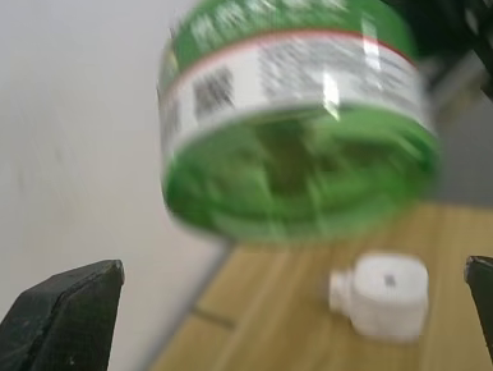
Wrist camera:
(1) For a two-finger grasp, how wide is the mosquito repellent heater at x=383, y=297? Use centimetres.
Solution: About 7.5 centimetres
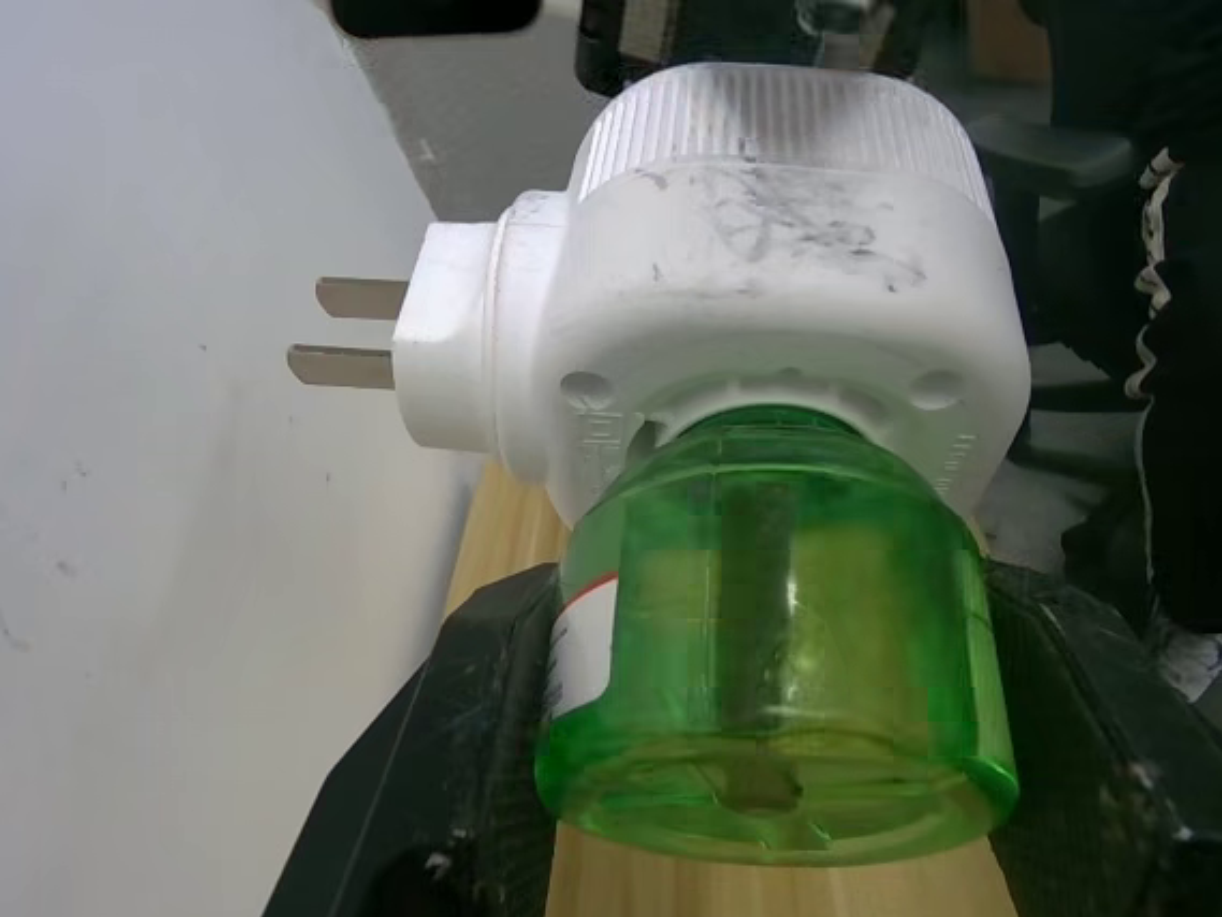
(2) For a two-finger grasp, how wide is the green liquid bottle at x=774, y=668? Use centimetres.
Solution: About 3.7 centimetres
